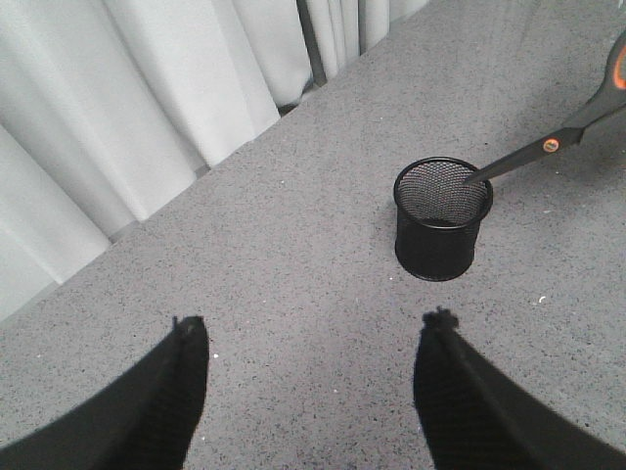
the scissors at (x=607, y=102) distance (gripper tips) (centimetres)	32.6
